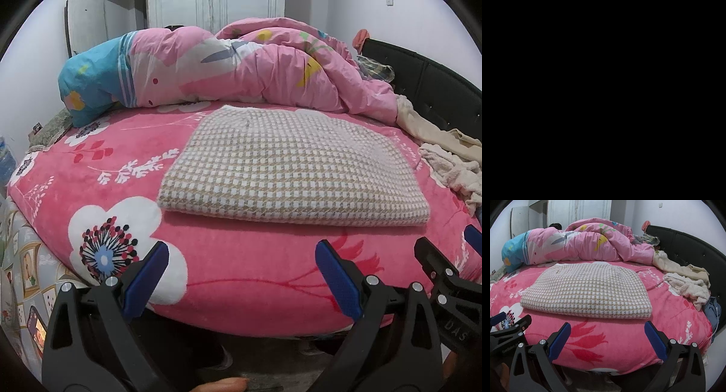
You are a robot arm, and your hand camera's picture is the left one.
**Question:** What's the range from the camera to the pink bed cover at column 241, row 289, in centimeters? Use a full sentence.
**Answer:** Along the camera's viewing axis, the pink bed cover at column 241, row 289 is 19.2 cm out.

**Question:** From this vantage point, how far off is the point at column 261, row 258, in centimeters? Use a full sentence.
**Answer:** The point at column 261, row 258 is at a depth of 21.3 cm.

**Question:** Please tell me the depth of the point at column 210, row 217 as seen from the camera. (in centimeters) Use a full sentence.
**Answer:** Relative to the camera, the point at column 210, row 217 sits at a depth of 24.7 cm.

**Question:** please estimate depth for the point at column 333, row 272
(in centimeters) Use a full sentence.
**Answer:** From where the picture was taken, the point at column 333, row 272 is about 8.4 cm away.

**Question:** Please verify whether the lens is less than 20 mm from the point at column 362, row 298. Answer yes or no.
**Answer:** No

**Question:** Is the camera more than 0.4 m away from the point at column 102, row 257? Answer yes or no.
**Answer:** No

